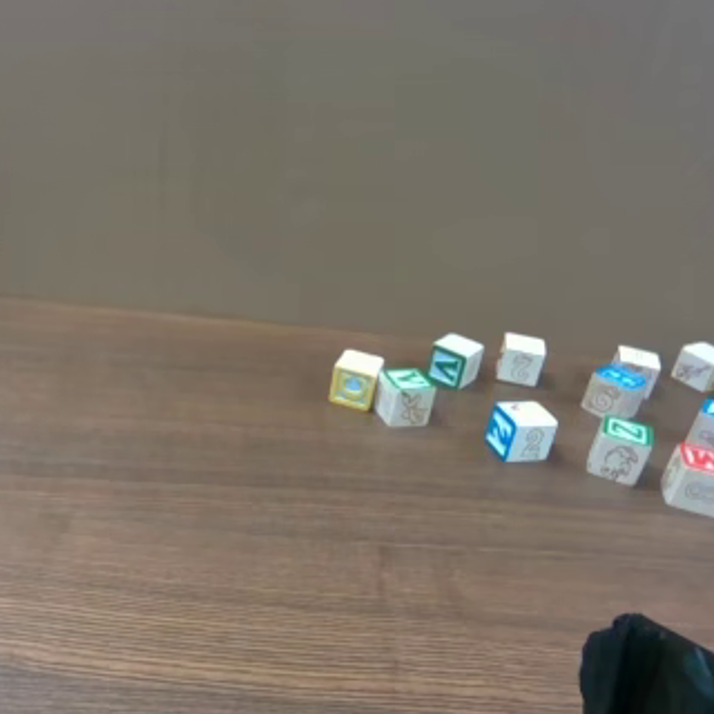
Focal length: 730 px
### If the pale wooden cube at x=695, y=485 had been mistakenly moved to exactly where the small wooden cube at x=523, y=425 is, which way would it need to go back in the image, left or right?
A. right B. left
A

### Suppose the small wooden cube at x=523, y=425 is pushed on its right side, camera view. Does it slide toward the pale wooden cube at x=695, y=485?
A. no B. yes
A

